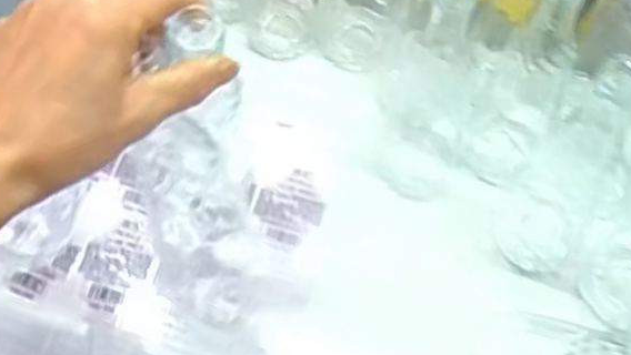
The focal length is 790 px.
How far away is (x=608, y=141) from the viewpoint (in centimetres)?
59.8

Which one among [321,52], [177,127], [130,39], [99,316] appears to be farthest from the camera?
[321,52]

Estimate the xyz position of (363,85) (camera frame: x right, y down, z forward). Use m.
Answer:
(0.042, -0.080, 0.690)

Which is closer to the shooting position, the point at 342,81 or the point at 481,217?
the point at 481,217

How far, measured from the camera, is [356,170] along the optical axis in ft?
2.13

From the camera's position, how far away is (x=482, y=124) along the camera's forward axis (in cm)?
62.2

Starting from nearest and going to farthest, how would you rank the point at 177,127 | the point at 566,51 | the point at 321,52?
the point at 566,51, the point at 177,127, the point at 321,52

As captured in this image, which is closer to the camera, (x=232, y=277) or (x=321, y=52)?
(x=232, y=277)

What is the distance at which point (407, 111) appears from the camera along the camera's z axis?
630 millimetres

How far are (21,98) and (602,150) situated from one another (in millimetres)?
445

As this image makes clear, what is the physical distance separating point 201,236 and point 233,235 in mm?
25

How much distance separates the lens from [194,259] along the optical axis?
60.1cm

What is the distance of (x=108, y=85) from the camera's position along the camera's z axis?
309 millimetres

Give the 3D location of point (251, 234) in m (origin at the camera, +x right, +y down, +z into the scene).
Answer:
(-0.049, 0.044, 0.613)

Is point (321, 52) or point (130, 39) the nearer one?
point (130, 39)

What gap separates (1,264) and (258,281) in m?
0.20

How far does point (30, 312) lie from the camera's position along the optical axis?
0.58m

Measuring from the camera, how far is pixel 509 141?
621 mm

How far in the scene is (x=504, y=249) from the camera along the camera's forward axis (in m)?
0.62

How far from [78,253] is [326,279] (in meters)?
0.19

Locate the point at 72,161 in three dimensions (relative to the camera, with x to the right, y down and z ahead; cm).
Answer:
(-9.5, -0.6, 30.8)

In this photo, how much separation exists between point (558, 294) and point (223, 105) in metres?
0.30

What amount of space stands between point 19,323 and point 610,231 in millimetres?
442
